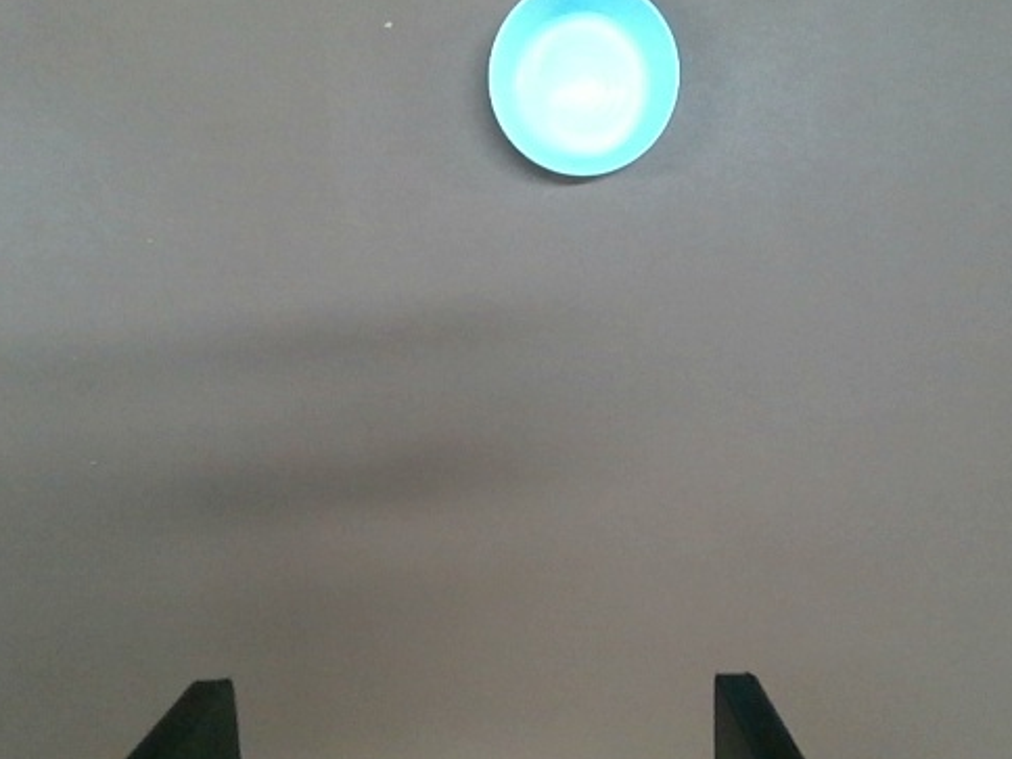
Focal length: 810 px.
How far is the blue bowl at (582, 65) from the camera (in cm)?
53.4
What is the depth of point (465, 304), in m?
0.583
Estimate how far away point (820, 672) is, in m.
0.639
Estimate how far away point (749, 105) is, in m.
0.550
